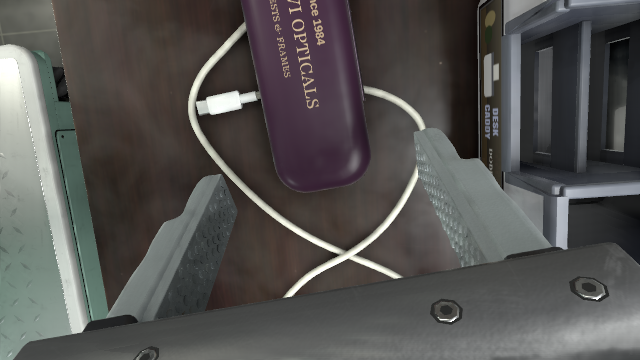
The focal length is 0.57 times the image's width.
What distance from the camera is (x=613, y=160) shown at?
18.0 centimetres

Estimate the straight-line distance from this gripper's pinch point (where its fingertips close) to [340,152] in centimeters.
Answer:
3.8

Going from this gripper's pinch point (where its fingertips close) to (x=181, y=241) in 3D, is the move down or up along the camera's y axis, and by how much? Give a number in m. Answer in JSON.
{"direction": "down", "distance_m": 0.022}

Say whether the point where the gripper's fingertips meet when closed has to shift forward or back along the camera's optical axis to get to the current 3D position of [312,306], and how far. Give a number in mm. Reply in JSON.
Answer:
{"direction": "back", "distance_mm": 89}

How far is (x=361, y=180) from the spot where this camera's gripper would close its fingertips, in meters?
0.077

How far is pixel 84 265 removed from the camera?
22.87 inches

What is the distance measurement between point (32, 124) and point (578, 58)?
630 millimetres

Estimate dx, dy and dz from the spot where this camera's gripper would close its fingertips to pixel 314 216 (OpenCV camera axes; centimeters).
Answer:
(-0.4, 2.5, 7.7)

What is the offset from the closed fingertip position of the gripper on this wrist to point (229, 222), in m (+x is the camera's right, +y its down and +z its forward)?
(-0.036, 0.020, -0.005)

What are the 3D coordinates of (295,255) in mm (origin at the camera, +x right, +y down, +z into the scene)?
(-16, 48, 234)

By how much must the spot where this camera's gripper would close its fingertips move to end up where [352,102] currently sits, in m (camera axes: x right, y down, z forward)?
(0.016, -0.036, 0.031)

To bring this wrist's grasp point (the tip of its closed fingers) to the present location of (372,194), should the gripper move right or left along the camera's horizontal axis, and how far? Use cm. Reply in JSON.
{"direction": "right", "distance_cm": 3.2}

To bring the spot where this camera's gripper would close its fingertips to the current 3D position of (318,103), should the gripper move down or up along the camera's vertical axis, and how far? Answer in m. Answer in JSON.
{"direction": "up", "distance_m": 0.035}

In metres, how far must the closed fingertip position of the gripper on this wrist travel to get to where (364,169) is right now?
0.046

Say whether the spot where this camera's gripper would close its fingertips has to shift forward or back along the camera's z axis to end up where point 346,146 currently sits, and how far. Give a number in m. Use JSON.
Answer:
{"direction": "forward", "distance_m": 0.034}

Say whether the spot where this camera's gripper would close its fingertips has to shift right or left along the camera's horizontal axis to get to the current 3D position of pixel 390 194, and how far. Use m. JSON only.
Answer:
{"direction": "right", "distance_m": 0.043}

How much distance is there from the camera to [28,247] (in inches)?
21.59

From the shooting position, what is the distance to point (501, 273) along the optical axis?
0.060 m

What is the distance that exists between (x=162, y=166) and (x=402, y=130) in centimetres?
14.8

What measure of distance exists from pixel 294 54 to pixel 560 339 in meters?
0.161
